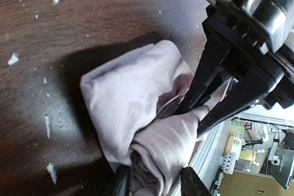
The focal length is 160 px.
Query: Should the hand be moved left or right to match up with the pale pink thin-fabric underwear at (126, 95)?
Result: left
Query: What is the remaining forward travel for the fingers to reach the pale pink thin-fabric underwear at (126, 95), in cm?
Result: 1.1
